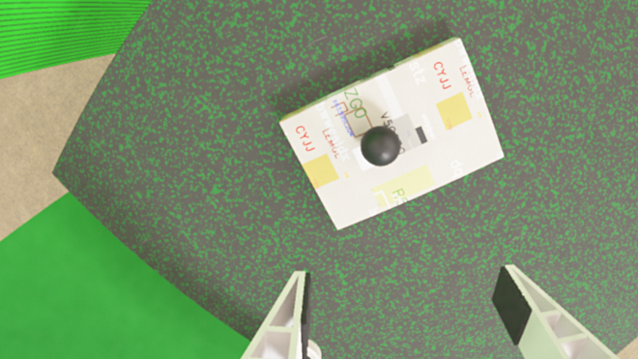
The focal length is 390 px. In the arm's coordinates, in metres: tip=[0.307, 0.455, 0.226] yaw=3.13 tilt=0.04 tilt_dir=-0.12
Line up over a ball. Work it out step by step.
Ball: pixel (380, 146)
Going straight down, the gripper lands at: (369, 108)
Error right in the picture ≈ 0.009 m
Error up in the picture ≈ -0.027 m
Picture right, in the arm's axes = (cos(yaw), sin(yaw)) = (cos(3.13), sin(3.13)) = (-1.000, 0.012)
Picture up, in the arm's axes = (-sin(yaw), cos(yaw)) = (-0.012, -1.000)
Move = error right × picture right + error up × picture up = 0.009 × (-1.000, 0.012) + (-0.027) × (-0.012, -1.000) = (-0.009, 0.027) m
Goal = tip + move = (0.307, 0.455) + (-0.009, 0.027) = (0.298, 0.482) m
Length of the move = √((-0.009)² + 0.027²) = 0.028 m
Already lined up (within 0.02 m)? 0.028 ≥ 0.02, so no
